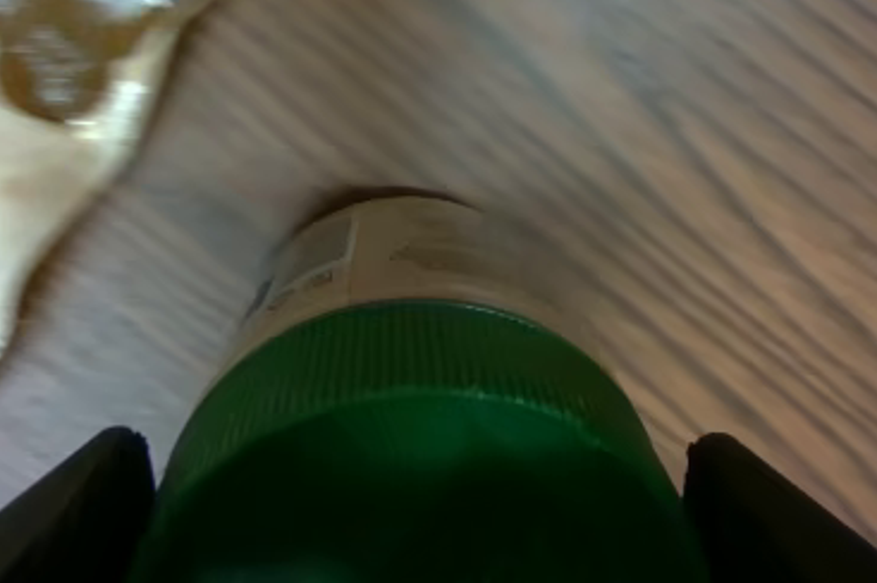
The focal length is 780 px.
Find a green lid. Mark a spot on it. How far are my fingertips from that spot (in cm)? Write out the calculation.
Where the fingertips would meet: pixel (438, 475), depth ≈ 9.5 cm
Green lid: pixel (416, 479), depth ≈ 7.8 cm
Forward = object depth − fingertip depth = 7.8 − 9.5 = -1.7 cm
Right of the fingertips ≈ -0.2 cm
Down from the fingertips ≈ -0.6 cm
Total distance = √(forward² + right² + down²) = √((-1.7)² + (-0.2)² + (-0.6)²) = 1.8 cm
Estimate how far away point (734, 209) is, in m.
0.164
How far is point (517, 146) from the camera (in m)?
0.157
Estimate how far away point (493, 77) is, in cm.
15.4
